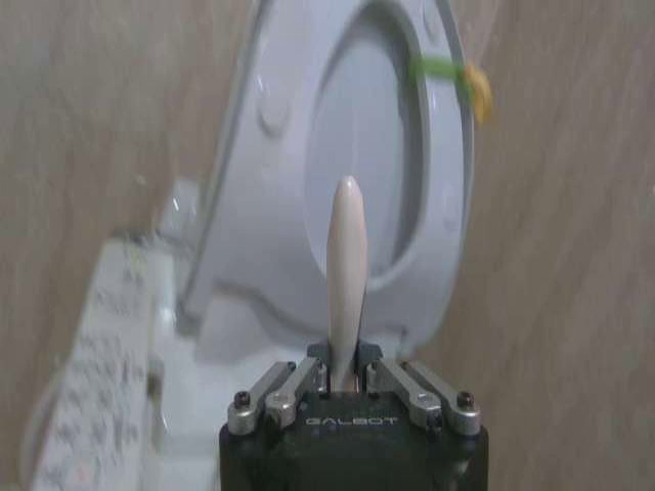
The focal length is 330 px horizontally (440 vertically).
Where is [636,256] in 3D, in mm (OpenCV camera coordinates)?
(546, 10, 592)

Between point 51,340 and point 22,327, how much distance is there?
0.160 ft

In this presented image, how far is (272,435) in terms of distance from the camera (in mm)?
119

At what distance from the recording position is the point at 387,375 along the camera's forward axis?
15.7 cm

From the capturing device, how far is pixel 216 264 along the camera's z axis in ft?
1.26

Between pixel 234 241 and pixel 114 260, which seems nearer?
pixel 234 241

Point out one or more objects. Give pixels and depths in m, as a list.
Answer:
- pale handle [345,277]: 0.180 m

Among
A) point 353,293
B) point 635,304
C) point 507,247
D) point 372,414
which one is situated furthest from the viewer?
point 507,247

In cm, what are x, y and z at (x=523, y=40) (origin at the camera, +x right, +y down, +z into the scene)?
(49.2, -40.0, 84.5)

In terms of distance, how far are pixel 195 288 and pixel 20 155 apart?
423 millimetres

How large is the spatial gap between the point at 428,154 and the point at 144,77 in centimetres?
51.4

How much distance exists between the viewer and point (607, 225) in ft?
2.08

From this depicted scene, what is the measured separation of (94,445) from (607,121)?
0.90 meters

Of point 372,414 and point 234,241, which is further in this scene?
point 234,241

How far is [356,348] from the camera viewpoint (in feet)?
0.64

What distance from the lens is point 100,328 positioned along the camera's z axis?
1.108 ft

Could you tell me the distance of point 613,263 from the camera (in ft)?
2.02

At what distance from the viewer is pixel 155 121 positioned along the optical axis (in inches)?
24.83
